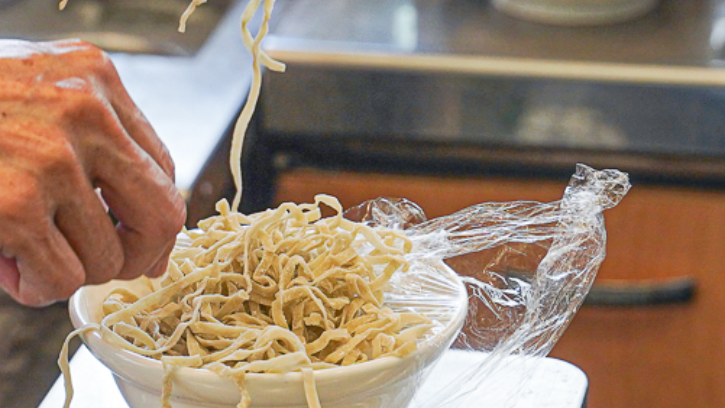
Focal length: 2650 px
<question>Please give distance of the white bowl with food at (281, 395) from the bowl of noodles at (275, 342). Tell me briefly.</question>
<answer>Best guess: 33 mm.</answer>
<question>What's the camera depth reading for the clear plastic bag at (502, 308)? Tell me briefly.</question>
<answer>Around 1146 mm.</answer>
